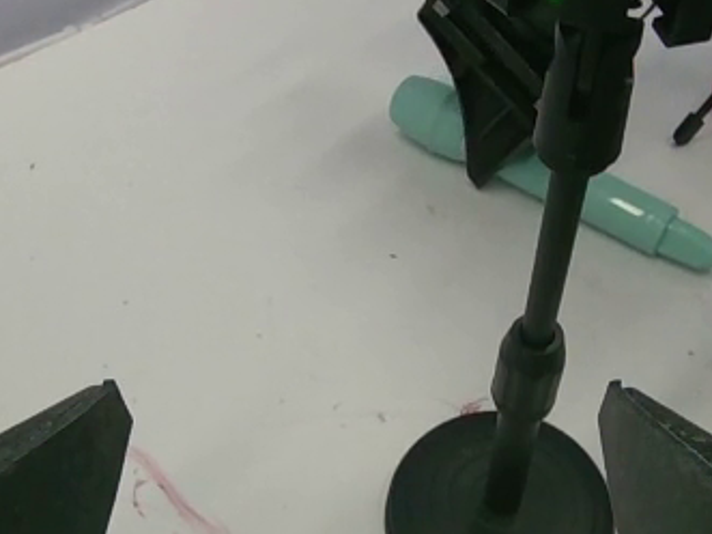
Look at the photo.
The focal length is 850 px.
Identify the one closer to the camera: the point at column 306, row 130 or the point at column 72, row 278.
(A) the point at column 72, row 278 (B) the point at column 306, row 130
A
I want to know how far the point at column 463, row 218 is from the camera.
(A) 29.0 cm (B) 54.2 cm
B
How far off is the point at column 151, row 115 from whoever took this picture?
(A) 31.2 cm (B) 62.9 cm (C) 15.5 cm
B
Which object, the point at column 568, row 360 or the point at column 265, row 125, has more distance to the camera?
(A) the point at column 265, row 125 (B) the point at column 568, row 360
A
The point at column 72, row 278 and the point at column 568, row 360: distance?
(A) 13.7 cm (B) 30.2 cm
B
